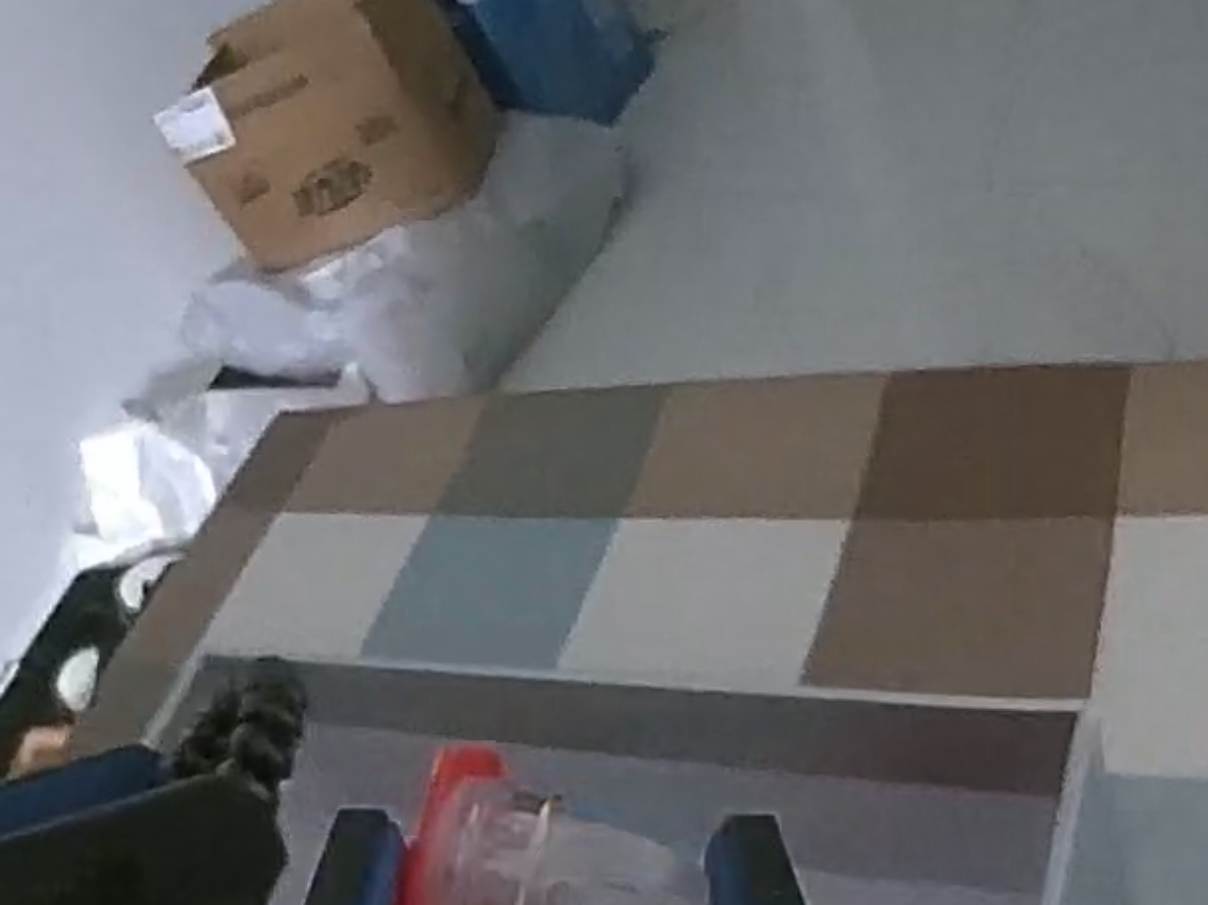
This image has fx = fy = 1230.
Query: Determine the physical width of the box at (334, 116). Reply in plain English.
Result: Around 11 inches, I'd say.
